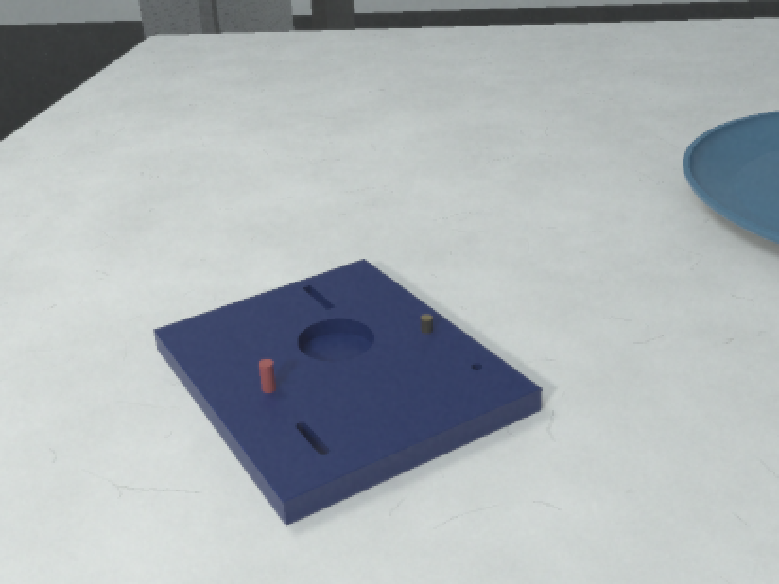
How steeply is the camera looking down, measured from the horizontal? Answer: Roughly 30 degrees
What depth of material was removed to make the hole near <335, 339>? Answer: Roughly 8 mm
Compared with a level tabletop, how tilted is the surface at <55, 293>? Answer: Roughly 0 degrees
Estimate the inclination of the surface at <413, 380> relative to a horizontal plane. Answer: Roughly 0 degrees
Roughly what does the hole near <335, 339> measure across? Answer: Roughly 35 mm
